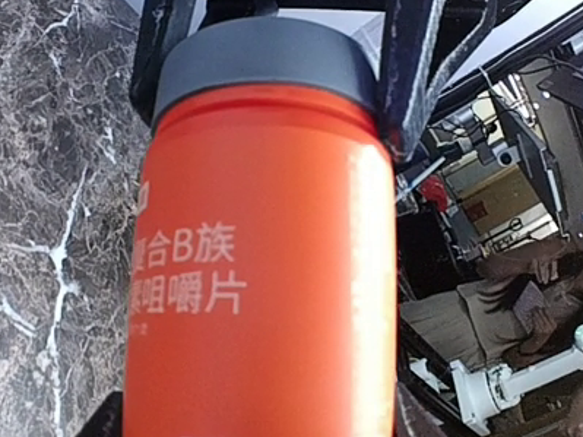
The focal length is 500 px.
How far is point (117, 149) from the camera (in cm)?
48.0
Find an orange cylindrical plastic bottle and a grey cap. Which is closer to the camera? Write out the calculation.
Orange cylindrical plastic bottle: pixel (262, 350), depth ≈ 6.6 cm
Grey cap: pixel (265, 48), depth ≈ 9.0 cm
Depths: 6.6 < 9.0
Answer: orange cylindrical plastic bottle
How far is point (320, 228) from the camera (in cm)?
7.5
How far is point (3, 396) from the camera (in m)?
0.250
